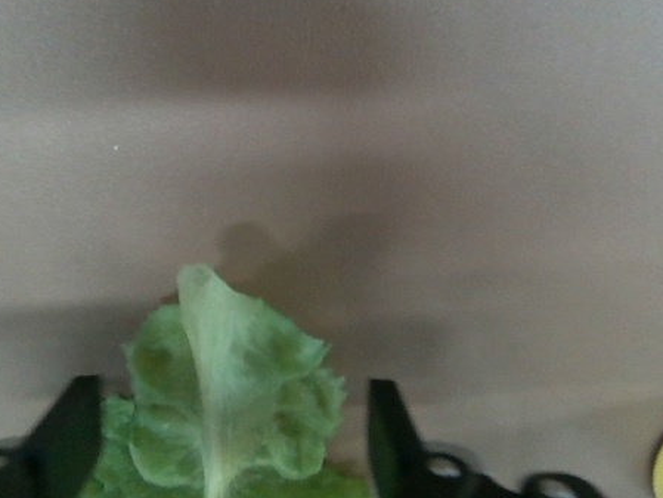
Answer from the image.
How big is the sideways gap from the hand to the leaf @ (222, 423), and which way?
That's 0.004 m to the left.
